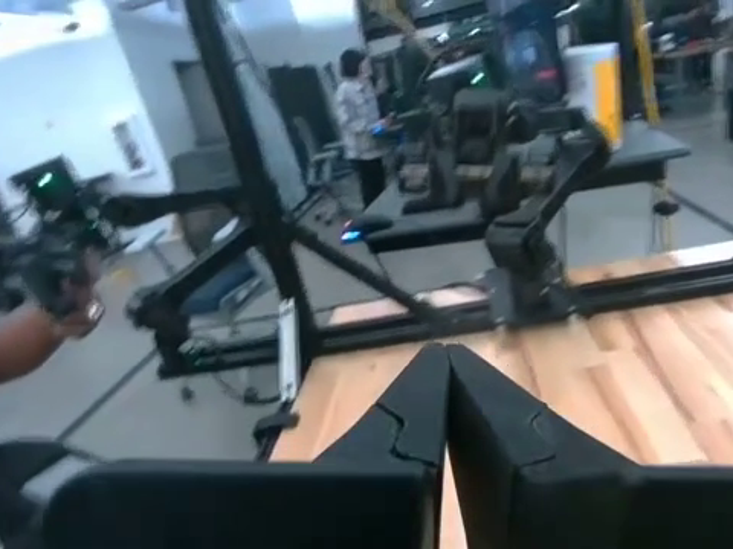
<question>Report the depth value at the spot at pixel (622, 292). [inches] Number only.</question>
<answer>29.1</answer>
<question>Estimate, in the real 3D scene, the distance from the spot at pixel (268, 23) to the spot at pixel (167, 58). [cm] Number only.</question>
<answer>125.9</answer>
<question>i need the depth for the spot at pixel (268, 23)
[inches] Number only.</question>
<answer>180.2</answer>
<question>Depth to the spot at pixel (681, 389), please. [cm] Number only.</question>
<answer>53.4</answer>
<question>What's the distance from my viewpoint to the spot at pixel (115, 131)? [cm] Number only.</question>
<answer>515.6</answer>
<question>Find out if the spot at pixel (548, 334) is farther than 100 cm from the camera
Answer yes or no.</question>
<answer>no</answer>
